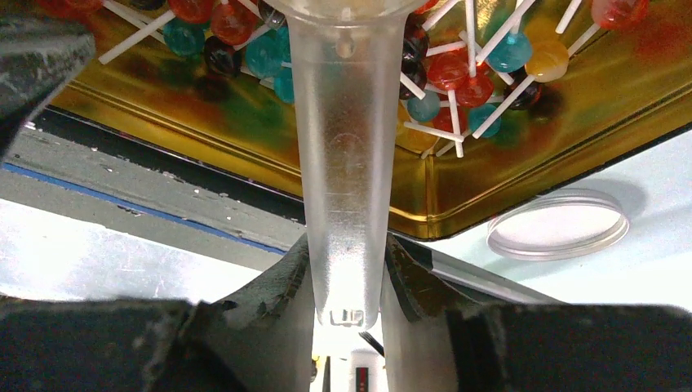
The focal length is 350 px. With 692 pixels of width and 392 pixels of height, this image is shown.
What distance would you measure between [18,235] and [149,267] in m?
0.117

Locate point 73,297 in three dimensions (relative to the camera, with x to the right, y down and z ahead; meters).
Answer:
(-0.431, 0.158, 0.544)

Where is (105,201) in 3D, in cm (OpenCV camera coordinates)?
(-18.0, 0.3, 25.7)

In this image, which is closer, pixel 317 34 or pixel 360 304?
pixel 317 34

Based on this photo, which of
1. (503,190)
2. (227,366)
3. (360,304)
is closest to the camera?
(227,366)

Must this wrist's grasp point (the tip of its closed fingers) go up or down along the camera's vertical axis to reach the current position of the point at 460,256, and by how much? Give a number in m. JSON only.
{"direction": "down", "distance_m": 0.034}

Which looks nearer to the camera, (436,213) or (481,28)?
(481,28)

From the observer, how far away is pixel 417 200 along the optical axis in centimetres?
16.9

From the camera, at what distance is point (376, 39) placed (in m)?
0.072

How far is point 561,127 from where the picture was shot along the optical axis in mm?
131

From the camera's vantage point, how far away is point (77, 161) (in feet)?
0.730

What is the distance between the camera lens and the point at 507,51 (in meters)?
0.120

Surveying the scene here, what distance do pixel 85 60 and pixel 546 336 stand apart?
130 mm

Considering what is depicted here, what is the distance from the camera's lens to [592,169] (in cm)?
11.8

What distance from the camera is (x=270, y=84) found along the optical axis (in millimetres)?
149

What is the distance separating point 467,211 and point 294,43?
0.343 ft

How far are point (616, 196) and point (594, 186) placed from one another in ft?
0.065

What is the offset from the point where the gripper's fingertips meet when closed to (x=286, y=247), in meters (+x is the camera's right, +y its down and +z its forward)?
(-0.054, 0.027, 0.162)

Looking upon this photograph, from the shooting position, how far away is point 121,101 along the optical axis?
12.5 cm

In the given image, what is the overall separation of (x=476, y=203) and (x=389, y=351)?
0.075 metres

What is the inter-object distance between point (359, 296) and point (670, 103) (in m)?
0.114

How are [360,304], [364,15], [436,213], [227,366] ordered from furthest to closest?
[436,213] → [360,304] → [364,15] → [227,366]

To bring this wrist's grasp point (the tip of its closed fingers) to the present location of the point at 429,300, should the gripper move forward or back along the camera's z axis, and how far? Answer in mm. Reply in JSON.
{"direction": "back", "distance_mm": 72}

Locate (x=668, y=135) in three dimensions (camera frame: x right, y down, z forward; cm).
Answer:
(9.7, -1.8, 10.6)

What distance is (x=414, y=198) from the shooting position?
16.9cm

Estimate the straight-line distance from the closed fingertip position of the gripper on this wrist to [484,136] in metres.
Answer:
0.074
